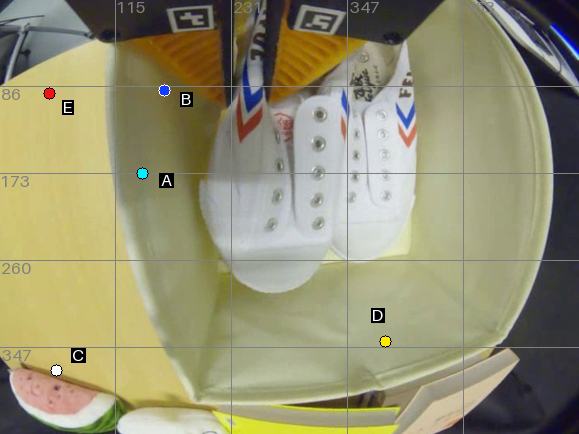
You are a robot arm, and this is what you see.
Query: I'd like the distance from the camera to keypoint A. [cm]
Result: Roughly 9.0 cm.
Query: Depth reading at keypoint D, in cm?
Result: It's about 13.5 cm away.
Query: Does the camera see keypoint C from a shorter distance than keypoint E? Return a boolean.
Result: false
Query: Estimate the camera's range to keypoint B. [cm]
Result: Estimated at 10.9 cm.
